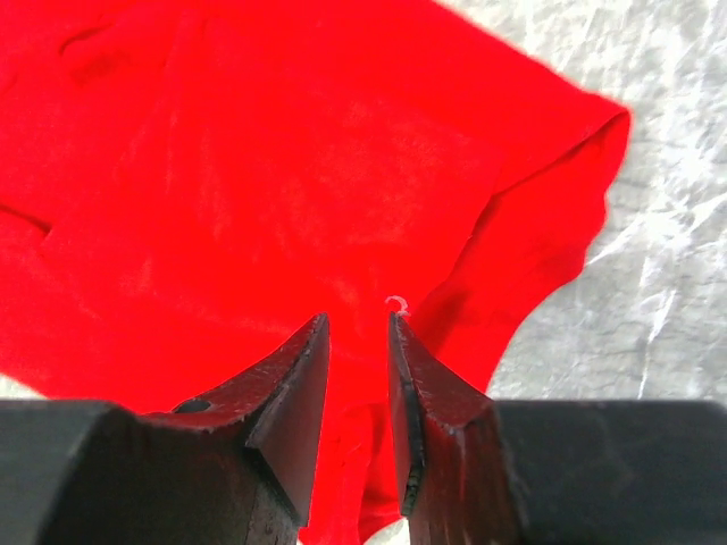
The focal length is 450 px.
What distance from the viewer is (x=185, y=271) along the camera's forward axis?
8.97 inches

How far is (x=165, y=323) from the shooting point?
231 millimetres

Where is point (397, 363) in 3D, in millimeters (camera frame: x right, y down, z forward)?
(6, 22, 104)

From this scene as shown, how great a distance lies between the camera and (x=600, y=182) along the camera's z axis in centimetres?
22.0

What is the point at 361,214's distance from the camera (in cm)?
22.5

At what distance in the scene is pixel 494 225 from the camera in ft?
0.744

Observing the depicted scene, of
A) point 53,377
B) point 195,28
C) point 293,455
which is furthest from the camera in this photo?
point 53,377

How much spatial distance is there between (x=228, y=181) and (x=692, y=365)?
0.276 metres

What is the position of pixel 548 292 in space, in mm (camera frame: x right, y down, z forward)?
(95, 12, 240)

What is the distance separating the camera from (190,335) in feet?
0.765

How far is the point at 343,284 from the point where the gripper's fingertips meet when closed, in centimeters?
8.4

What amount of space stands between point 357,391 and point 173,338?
102 mm

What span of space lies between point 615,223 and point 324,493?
0.714 ft

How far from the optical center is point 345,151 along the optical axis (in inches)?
8.62

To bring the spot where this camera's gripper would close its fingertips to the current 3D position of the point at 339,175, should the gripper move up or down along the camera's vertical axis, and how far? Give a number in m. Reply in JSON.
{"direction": "up", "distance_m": 0.065}

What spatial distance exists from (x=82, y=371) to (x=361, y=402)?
0.494ft

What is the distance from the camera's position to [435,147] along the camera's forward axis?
0.218 m

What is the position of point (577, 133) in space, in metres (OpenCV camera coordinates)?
(0.098, -0.065, 0.212)

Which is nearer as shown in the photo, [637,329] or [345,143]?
[345,143]

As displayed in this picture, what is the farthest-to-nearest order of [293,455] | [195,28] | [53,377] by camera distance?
1. [53,377]
2. [195,28]
3. [293,455]

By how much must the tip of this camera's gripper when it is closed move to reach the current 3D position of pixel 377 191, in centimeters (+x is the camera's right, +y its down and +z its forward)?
(0.8, -5.8, 7.3)

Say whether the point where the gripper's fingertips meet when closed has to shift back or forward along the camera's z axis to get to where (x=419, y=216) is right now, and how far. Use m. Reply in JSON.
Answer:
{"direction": "forward", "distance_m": 0.075}

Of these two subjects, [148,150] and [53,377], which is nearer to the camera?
[148,150]

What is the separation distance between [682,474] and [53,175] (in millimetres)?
268

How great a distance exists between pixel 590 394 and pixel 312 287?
0.559 feet

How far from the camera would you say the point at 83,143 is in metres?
0.217

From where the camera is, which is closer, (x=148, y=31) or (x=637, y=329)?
(x=148, y=31)
